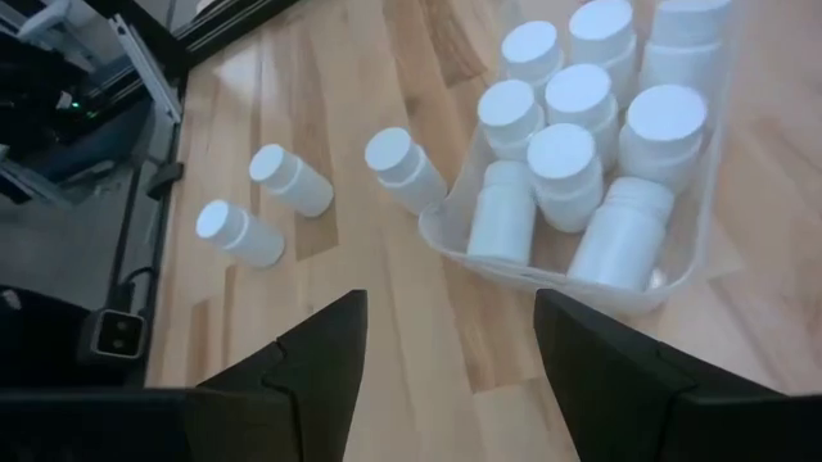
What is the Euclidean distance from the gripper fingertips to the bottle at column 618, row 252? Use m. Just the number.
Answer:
0.153
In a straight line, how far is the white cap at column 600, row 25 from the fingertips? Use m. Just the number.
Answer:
0.228
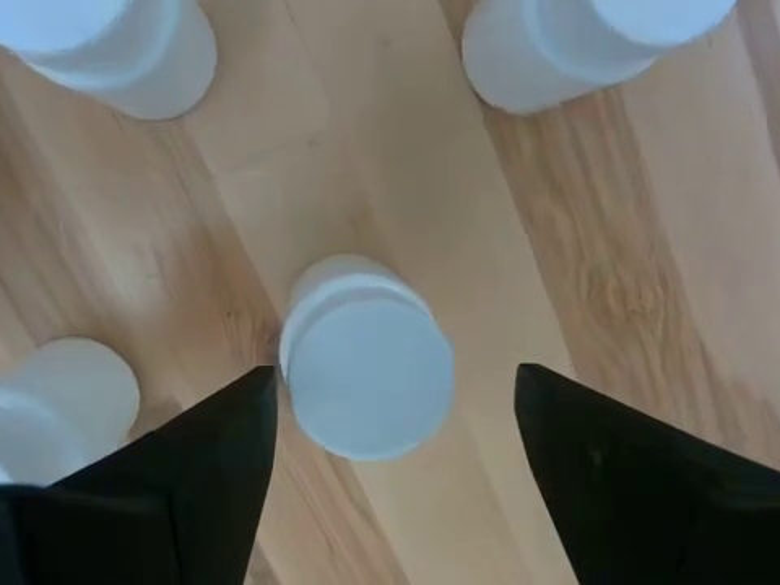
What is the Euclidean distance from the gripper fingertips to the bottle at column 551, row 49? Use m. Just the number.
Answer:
0.083
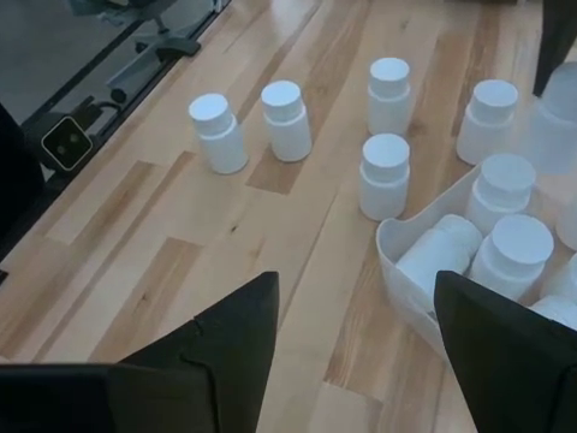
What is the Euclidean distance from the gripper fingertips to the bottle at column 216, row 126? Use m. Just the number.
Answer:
0.278
